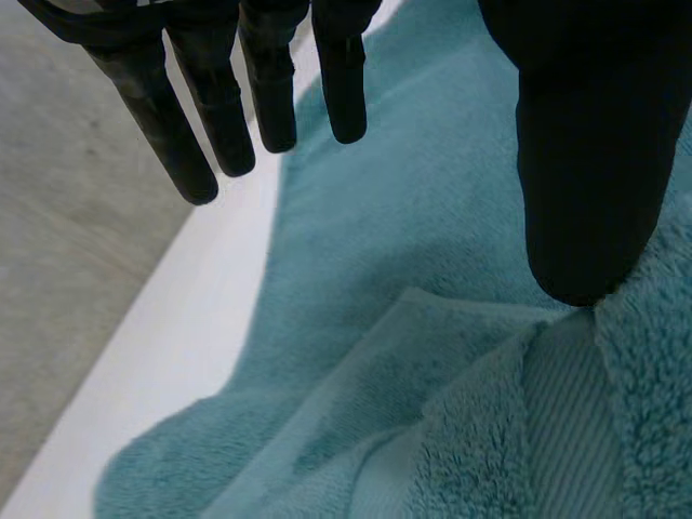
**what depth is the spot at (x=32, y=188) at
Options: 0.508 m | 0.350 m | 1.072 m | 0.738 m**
0.508 m

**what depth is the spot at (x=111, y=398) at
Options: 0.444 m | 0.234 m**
0.444 m

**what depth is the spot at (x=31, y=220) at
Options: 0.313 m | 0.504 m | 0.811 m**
0.504 m

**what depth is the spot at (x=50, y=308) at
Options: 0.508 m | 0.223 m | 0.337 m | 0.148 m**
0.508 m

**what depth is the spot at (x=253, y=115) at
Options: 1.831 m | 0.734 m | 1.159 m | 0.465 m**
0.734 m

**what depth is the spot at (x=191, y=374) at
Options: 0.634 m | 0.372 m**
0.372 m

